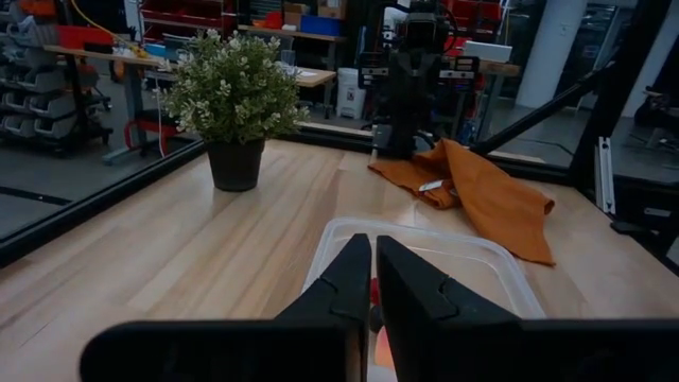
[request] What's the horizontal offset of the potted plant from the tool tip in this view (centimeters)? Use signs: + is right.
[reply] -14.7
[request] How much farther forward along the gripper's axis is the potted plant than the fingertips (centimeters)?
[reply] 33.1
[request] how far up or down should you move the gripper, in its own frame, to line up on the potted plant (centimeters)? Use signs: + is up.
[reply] 2.1
